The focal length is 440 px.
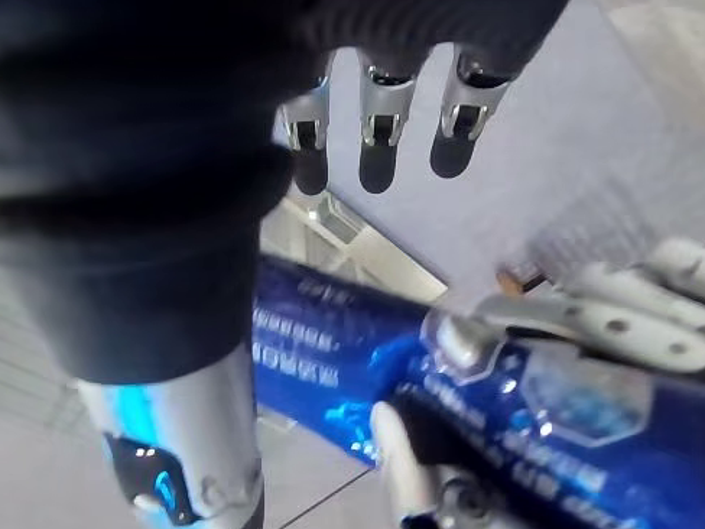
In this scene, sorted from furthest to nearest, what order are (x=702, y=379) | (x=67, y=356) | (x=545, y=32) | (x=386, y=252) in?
(x=386, y=252)
(x=702, y=379)
(x=545, y=32)
(x=67, y=356)

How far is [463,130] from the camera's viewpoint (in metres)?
0.170

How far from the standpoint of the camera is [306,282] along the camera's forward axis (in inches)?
5.18

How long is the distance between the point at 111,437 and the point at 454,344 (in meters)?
0.080

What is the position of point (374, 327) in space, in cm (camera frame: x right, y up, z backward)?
(0.6, -1.8, -12.5)

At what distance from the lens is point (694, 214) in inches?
23.85

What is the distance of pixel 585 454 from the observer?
93 mm

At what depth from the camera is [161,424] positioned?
0.064 metres

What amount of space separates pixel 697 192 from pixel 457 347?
63.0cm

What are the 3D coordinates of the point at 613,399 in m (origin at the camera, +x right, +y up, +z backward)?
(0.055, -0.029, -0.097)

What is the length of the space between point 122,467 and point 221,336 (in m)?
0.031

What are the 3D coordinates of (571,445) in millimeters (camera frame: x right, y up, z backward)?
(46, -39, -95)

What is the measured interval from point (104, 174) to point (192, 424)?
4.0 cm

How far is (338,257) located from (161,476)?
50.8cm

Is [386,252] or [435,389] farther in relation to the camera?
[386,252]

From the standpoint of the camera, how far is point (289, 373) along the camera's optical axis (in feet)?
0.411

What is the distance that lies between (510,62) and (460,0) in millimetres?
35

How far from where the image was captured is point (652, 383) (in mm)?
101

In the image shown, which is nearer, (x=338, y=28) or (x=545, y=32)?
(x=338, y=28)

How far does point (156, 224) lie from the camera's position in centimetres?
4.9

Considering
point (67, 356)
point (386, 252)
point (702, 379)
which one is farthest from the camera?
point (386, 252)

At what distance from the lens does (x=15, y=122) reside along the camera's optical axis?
0.042 m
